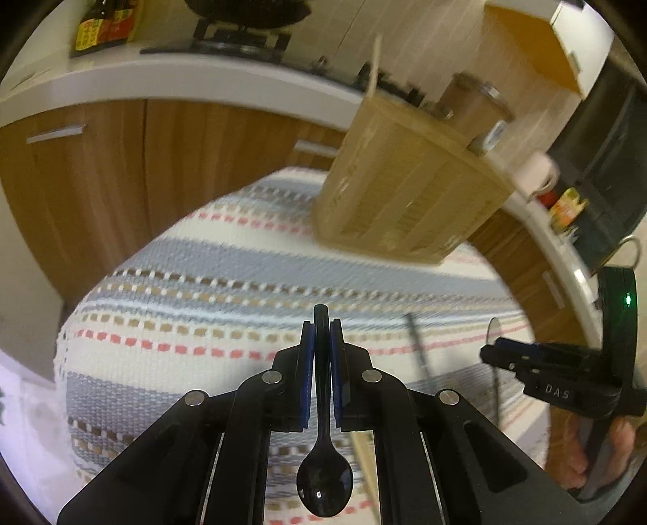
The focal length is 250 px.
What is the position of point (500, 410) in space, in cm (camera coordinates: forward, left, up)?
(20.2, -21.1, -17.0)

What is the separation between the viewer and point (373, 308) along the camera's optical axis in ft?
0.73

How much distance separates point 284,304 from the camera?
19.3 centimetres

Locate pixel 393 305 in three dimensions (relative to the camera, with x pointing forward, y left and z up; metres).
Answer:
(0.235, -0.069, -0.037)

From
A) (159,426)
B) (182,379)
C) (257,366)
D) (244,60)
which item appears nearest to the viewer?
(159,426)

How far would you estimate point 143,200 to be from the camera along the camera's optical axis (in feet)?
1.08

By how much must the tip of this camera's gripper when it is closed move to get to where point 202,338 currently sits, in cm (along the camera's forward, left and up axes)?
(2.2, 8.3, -1.4)

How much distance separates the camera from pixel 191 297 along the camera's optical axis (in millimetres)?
165

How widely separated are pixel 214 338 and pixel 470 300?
1.011ft

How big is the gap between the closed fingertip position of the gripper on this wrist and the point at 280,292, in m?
0.08

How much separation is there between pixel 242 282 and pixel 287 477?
14.9 centimetres

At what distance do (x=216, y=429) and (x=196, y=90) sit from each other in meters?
0.33

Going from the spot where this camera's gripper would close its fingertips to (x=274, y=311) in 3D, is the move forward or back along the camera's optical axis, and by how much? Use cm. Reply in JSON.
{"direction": "forward", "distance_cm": 5.6}

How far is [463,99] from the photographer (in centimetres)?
57.8

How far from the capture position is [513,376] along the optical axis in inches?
9.51

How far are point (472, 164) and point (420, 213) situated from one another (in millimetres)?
69

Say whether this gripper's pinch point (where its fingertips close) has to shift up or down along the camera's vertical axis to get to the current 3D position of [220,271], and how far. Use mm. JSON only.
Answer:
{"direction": "up", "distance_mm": 31}

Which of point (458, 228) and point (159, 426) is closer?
point (159, 426)

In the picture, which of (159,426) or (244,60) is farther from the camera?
(244,60)

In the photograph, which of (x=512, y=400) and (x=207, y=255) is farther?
(x=512, y=400)

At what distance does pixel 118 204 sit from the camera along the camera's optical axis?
31.5cm

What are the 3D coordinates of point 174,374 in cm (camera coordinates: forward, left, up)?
(13.0, 9.6, -6.9)

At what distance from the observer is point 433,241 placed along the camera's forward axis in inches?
10.21

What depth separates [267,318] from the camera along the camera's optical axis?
0.18 metres

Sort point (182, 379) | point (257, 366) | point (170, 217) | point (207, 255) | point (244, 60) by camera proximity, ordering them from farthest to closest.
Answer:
point (170, 217) > point (244, 60) > point (207, 255) > point (257, 366) > point (182, 379)

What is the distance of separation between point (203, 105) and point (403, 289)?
1.094 ft

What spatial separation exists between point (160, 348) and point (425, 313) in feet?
0.80
